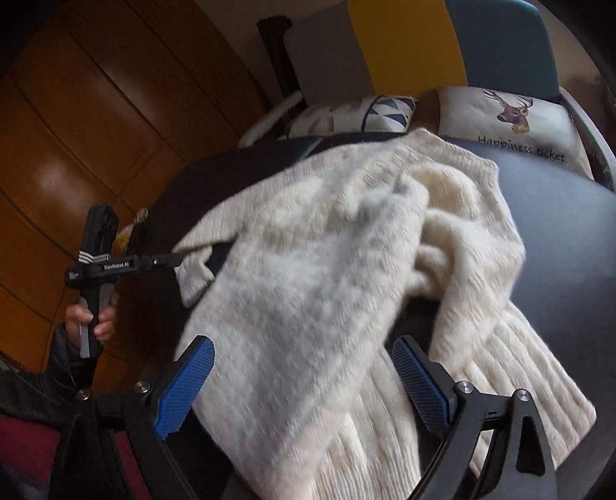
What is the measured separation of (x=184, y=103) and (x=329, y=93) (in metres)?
0.798

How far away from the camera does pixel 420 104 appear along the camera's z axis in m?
0.643

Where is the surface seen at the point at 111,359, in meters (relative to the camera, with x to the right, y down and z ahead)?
(-1.109, 0.527, 0.962)

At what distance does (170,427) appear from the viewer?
6.2 centimetres

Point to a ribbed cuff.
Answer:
[520, 385]

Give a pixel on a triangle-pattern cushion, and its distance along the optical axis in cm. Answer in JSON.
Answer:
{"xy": [366, 112], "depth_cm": 63.5}

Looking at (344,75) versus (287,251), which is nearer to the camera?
(287,251)

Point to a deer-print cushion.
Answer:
(508, 123)

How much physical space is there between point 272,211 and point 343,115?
1.911 ft

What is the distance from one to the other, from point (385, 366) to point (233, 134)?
59.96 inches

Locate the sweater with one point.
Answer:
[308, 250]

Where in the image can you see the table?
(558, 231)

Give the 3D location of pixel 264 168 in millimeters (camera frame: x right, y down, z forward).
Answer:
(-94, -244, 541)

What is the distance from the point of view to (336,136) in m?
0.472

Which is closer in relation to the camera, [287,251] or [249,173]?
[287,251]

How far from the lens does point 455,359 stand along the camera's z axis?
159 mm

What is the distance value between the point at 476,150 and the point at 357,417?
42.5 centimetres

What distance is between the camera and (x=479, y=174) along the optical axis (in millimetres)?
231

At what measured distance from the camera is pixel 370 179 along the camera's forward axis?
0.302 m

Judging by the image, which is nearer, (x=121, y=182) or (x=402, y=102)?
(x=402, y=102)

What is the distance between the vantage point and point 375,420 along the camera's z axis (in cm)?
16.8

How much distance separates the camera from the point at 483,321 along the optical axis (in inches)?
6.27
